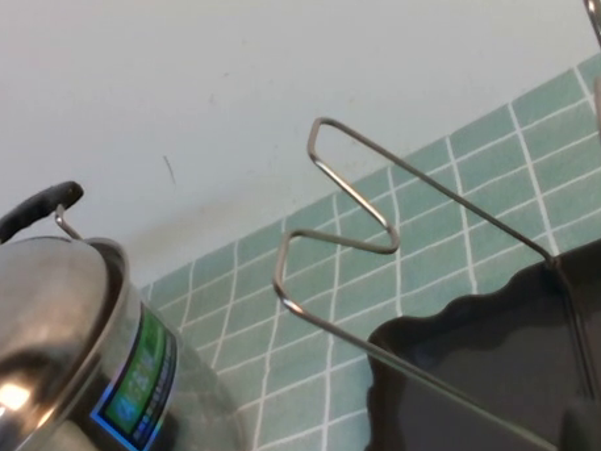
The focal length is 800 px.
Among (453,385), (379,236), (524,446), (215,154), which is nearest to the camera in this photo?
(524,446)

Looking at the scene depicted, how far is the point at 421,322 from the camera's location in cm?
44.5

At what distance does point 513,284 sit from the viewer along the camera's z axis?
0.42 meters

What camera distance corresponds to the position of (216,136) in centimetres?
64.2

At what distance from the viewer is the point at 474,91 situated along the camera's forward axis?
1.974 ft

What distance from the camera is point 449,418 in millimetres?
401

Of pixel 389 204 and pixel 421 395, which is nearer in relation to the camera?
pixel 421 395

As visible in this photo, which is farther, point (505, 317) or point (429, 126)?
point (429, 126)

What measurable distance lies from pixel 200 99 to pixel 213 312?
0.17m

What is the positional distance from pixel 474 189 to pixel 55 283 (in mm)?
278

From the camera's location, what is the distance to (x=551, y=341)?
0.40 metres

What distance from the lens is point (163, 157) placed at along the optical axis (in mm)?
657

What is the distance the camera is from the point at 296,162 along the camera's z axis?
65.1 cm

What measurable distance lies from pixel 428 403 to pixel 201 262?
0.33 m

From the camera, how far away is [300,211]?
663 millimetres

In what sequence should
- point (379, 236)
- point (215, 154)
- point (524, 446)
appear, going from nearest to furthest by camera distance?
point (524, 446)
point (379, 236)
point (215, 154)

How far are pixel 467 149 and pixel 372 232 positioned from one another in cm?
9.3

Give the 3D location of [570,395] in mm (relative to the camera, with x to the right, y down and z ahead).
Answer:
(125, 79, 371)

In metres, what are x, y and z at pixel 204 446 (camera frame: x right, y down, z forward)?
(-0.052, 0.120, 0.430)

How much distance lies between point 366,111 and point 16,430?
37.1cm

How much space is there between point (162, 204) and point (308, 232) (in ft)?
0.47

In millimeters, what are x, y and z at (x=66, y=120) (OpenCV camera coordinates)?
(-187, -84, 641)

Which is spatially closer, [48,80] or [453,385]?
[453,385]
